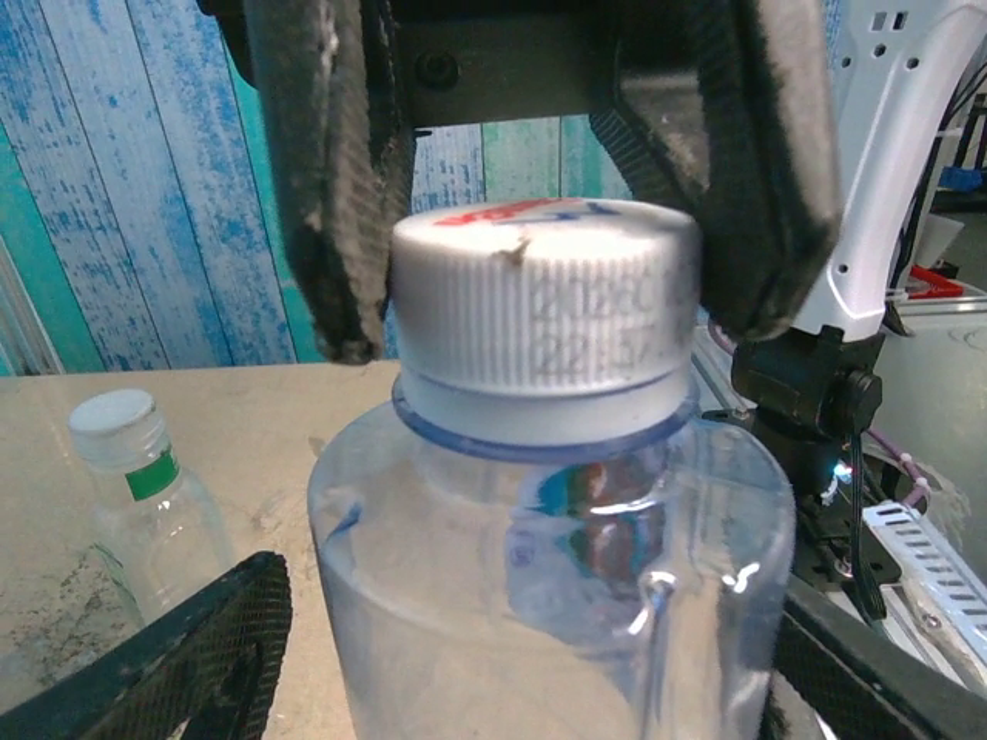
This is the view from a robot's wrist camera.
finger-to-green label at <131, 478> gap	279 mm.
the plain white cap at <111, 413> sideways distance from gripper	193 mm left.
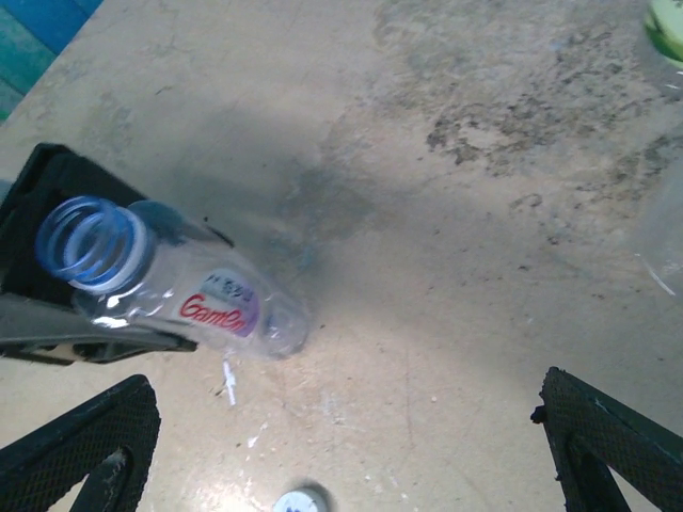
finger-to-blue-tinted bottle at <176, 288> gap	91 mm.
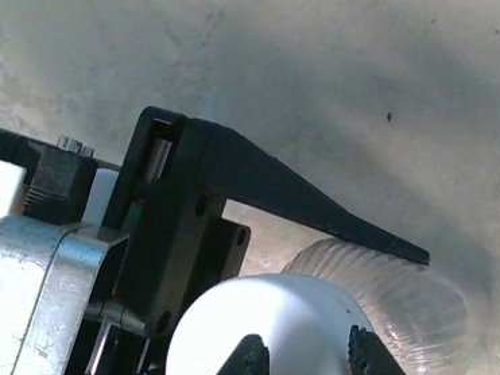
finger-to-cap at <209, 360> gap	22 mm.
